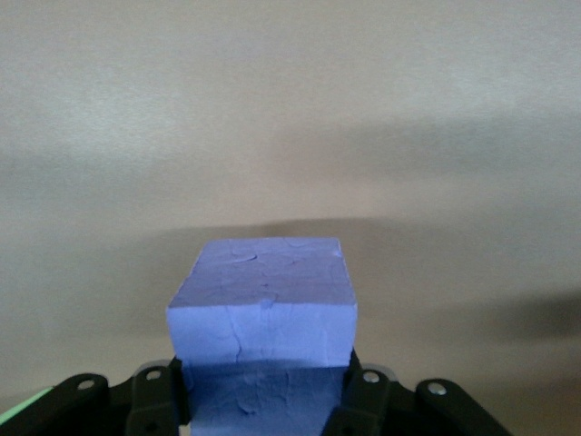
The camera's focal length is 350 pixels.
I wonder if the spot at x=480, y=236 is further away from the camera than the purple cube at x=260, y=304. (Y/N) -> Y
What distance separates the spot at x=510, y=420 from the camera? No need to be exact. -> 10 inches
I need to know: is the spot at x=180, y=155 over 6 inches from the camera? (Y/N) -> Y
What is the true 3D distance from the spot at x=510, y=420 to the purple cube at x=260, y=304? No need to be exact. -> 10 inches
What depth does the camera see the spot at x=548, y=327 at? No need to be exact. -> 9 inches
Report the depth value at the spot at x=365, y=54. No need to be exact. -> 8 inches
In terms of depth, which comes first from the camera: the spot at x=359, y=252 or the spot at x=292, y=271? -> the spot at x=292, y=271
